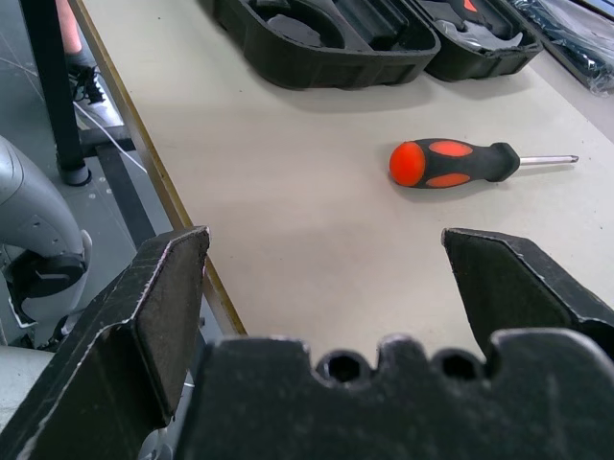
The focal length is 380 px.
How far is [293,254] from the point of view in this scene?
150mm

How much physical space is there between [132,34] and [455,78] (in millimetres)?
225

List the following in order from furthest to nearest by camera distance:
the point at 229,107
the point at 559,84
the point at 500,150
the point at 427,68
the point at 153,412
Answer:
1. the point at 559,84
2. the point at 427,68
3. the point at 500,150
4. the point at 229,107
5. the point at 153,412

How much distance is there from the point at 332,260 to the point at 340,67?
11.7 cm

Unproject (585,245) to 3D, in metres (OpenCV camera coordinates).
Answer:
(0.171, 0.011, 0.229)

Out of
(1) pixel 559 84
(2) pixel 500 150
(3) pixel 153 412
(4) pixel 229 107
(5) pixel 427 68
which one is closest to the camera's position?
(3) pixel 153 412

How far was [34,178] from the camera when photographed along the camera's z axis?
39.3 centimetres

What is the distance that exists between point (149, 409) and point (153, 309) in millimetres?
19

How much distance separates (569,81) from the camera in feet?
1.290

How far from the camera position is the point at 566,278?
0.066m

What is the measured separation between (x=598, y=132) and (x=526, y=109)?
8.7cm

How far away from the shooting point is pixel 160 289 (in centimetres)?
6.7

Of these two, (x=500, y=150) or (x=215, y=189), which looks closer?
(x=215, y=189)

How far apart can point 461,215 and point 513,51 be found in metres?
0.198

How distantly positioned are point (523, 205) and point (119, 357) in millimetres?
238

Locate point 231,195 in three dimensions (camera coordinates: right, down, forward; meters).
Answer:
(-0.029, -0.013, 0.156)

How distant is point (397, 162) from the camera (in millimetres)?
198

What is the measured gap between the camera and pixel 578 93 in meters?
0.381

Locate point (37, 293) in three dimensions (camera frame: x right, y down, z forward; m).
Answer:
(-0.383, 0.096, 0.541)

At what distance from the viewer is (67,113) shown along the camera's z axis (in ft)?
2.548

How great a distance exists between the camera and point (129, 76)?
0.174 m

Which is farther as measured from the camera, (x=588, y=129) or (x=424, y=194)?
(x=588, y=129)

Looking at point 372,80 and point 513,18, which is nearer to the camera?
point 372,80
